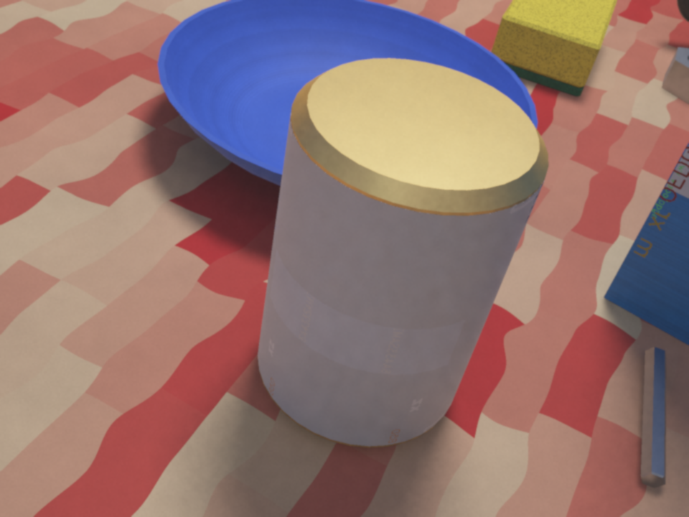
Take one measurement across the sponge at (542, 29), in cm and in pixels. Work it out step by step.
Real span ≈ 6.1 cm
Opposite edges: (502, 16), (599, 49)
Span in pixels = √((599 − 502)² + (49 − 16)²) = 102 px
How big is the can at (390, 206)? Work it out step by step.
Real span ≈ 12.5 cm
Opposite edges: (300, 425), (449, 68)
Span in pixels = √((449 − 300)² + (425 − 68)²) = 387 px
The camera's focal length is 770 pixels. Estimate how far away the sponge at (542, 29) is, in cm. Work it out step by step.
Distance from the camera = focal length × real span / span in pixels = 770 × 6.1 / 102 = 46.0 cm
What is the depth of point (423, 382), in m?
0.240
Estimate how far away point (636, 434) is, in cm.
28.7
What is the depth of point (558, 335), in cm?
32.0
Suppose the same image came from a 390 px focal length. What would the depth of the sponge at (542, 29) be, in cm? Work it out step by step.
Distance from the camera = focal length × real span / span in pixels = 390 × 6.1 / 102 = 23.3 cm
